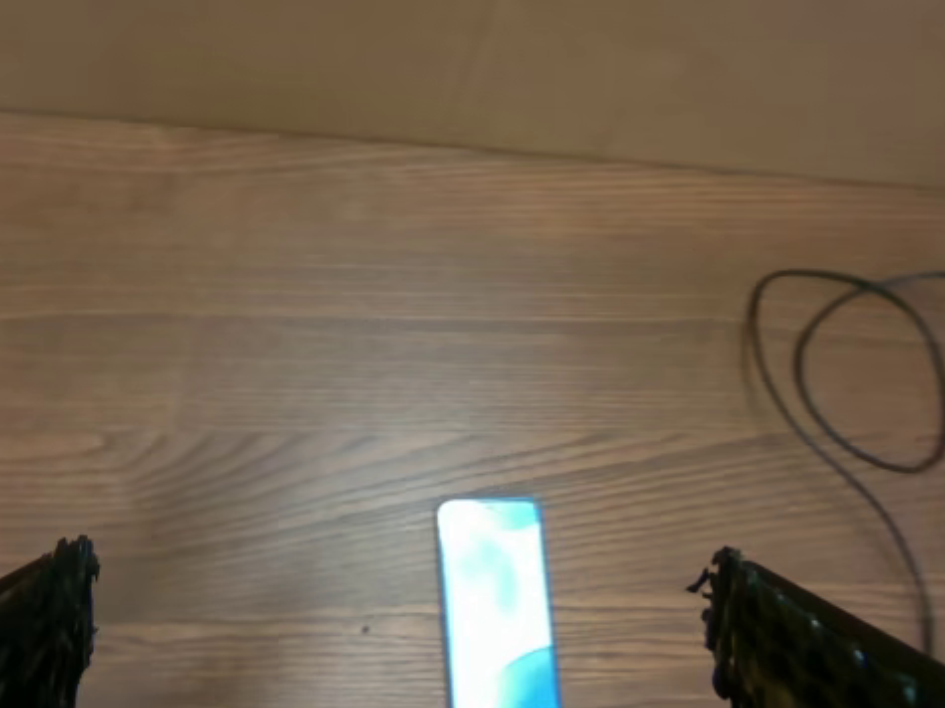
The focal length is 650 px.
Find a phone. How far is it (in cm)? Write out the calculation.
Pixel: (500, 653)
Opposite edges: (444, 613), (549, 603)
Size in the image = √((549 - 444)² + (613 - 603)²) = 105 px
Real size ≈ 7.5 cm
Distance from the camera = focal length · real size / size in the image = 650 · 7.5 / 105 = 46.4 cm
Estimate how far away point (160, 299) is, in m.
0.48
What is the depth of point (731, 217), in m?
0.60
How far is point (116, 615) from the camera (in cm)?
40.8
